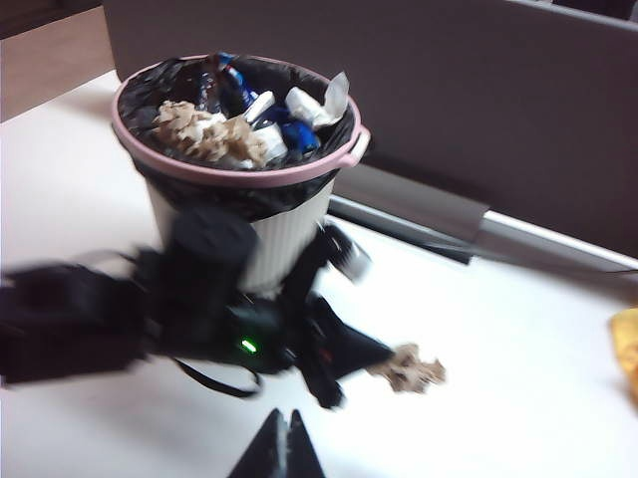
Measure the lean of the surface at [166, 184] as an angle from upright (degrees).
10 degrees

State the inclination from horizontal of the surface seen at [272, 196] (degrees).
66 degrees

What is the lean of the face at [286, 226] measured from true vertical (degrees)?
8 degrees

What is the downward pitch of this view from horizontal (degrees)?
43 degrees

